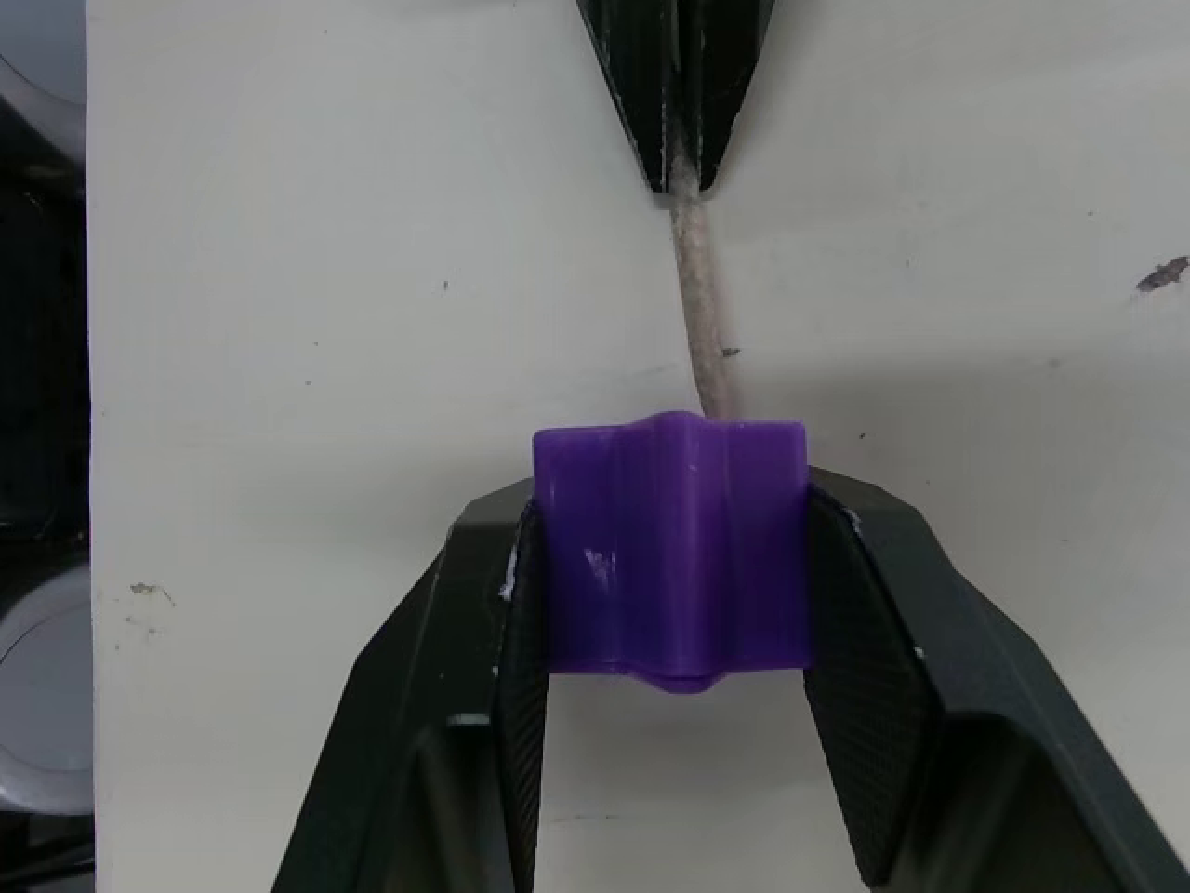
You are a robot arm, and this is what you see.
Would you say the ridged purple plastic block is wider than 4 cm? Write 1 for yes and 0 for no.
0

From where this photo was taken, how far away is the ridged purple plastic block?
I'd say 7.7 cm.

